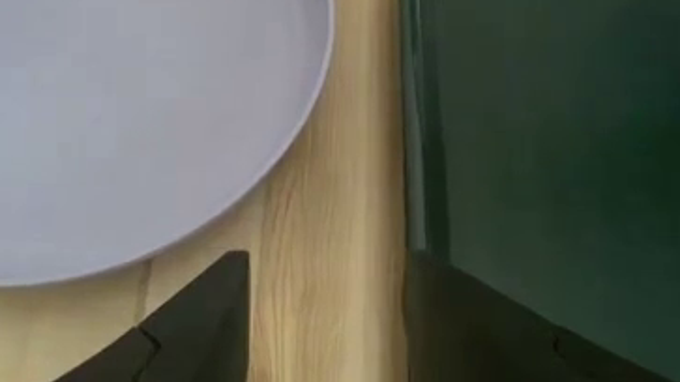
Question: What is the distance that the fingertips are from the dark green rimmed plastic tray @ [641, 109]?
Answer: 24.0 centimetres

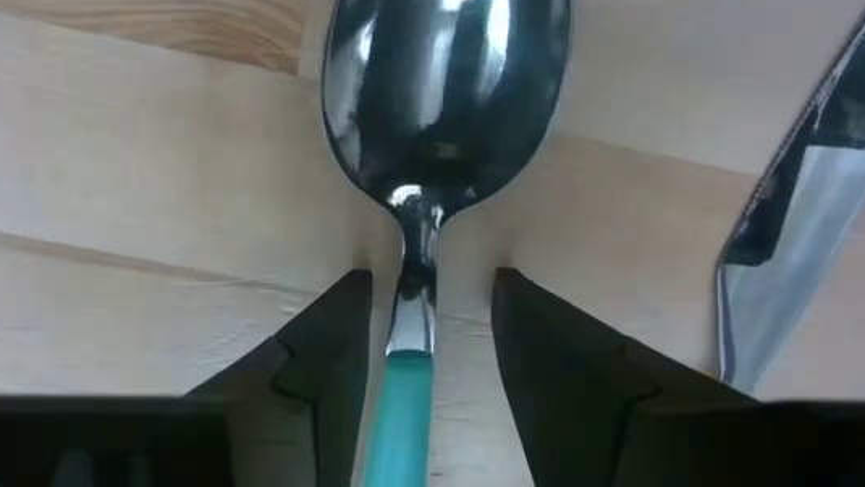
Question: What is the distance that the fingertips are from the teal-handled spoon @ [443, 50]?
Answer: 5.0 centimetres

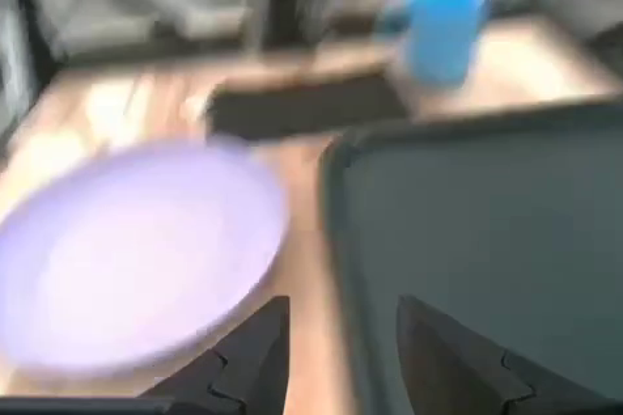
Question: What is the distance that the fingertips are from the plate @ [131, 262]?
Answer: 29.4 centimetres

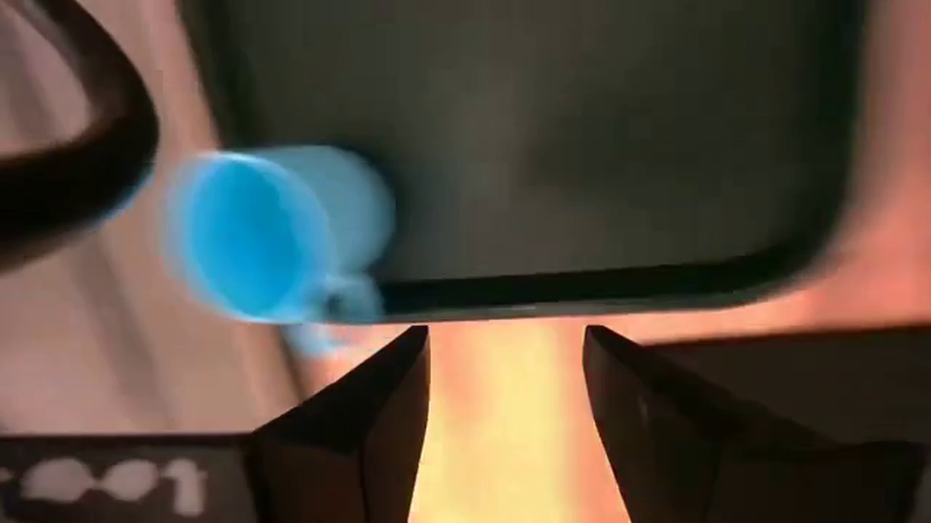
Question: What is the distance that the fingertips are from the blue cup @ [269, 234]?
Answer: 20.7 centimetres

